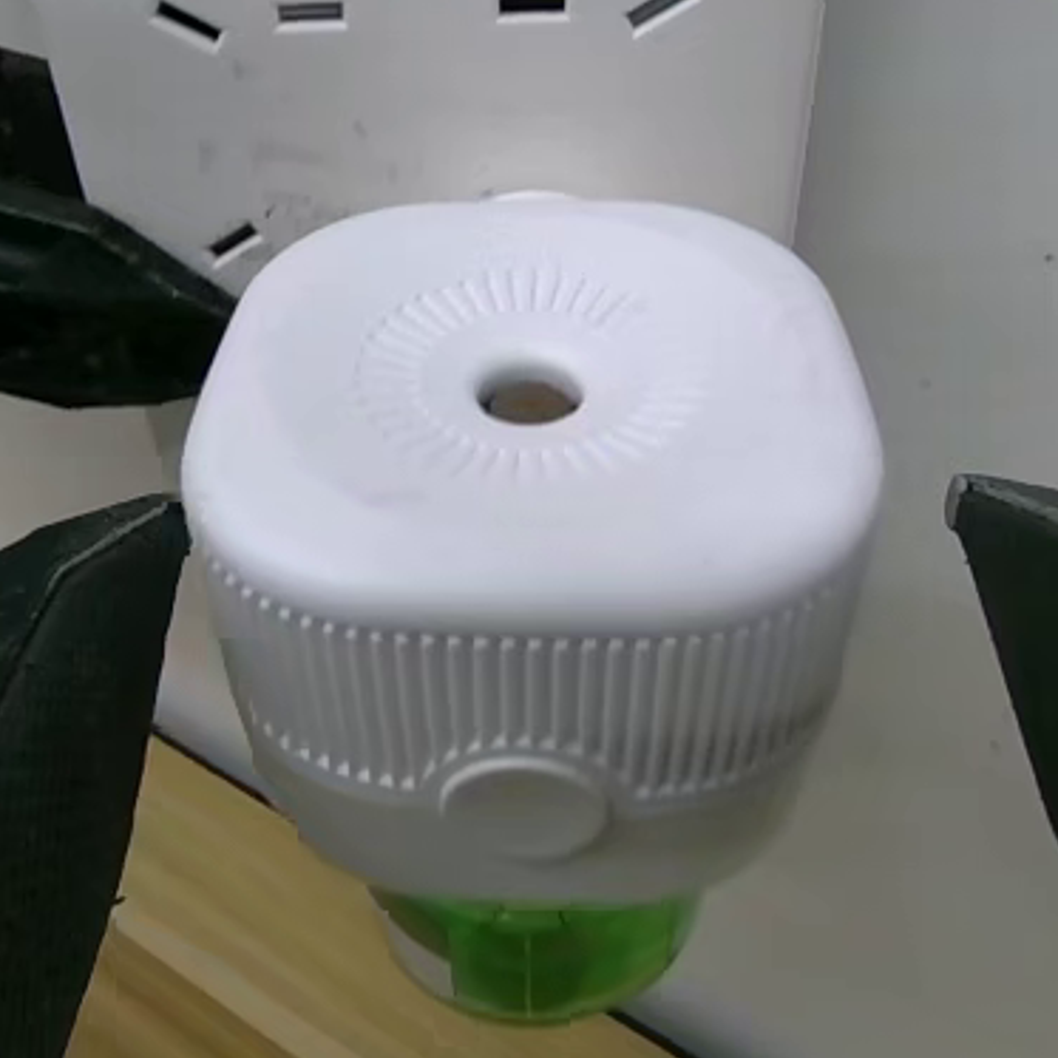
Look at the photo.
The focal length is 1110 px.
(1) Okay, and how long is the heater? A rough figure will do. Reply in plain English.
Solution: Roughly 9 cm.
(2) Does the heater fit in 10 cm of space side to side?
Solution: yes
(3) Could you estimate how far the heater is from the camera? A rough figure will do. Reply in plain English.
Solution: Estimated at 8 cm.
